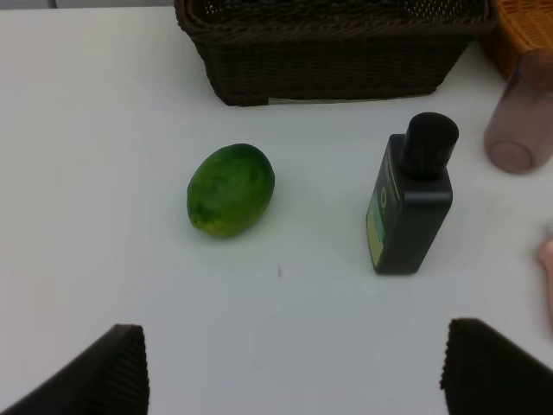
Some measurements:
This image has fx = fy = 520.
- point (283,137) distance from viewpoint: 20 in.
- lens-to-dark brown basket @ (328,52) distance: 19 in.
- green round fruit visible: Yes.
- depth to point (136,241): 17 in.
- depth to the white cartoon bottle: No white cartoon bottle in this image.
